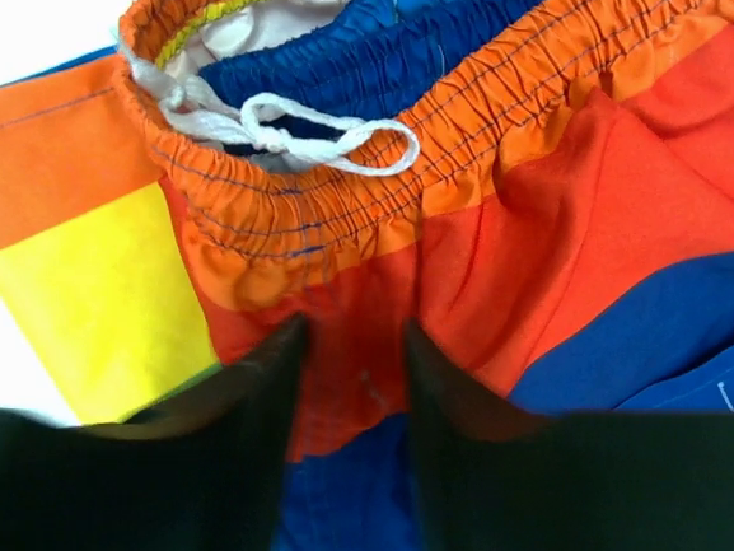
distance between point column 71, row 144 and point column 492, row 374 (centimetres)	15
point column 71, row 144 camera range (centimetres)	15
d(point column 700, row 140, point column 403, row 202) (centimetres)	12
3D distance between point column 639, row 335 and point column 61, row 202 (centimetres)	20
sensor-to-point column 492, row 374 distance (centimetres)	16
point column 403, row 202 depth estimate (centimetres)	16
farther object (point column 639, row 335 | point column 61, row 202)	point column 639, row 335
camera-to-point column 700, row 140 distance (centimetres)	18
